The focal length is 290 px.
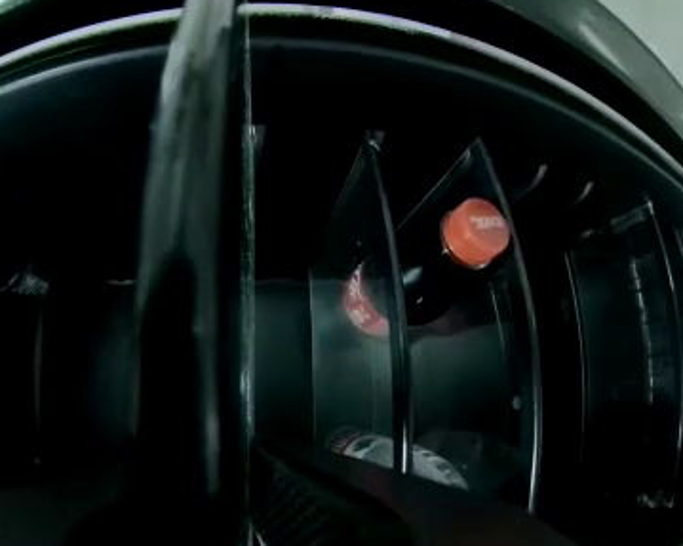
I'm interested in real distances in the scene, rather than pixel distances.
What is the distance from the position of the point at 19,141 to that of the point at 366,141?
21.6 centimetres

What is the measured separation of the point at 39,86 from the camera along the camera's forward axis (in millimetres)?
80

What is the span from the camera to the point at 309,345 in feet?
1.165

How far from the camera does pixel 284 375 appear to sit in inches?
13.31

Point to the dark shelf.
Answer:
[202,284]

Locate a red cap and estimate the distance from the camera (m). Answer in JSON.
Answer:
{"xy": [476, 231], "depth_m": 0.138}

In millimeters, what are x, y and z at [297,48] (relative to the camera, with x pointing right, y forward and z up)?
(-13, 114, 101)

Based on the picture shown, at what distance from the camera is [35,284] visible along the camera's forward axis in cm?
22.0

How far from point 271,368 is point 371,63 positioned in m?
0.317

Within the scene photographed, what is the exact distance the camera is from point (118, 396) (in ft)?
0.927

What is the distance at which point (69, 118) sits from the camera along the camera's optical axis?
0.342 feet

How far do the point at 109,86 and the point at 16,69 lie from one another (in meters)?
0.057

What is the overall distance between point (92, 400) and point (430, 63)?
1.584 feet

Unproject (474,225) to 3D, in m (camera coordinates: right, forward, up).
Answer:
(0.063, 0.139, 0.022)

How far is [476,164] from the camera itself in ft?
0.619

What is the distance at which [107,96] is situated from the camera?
0.104m
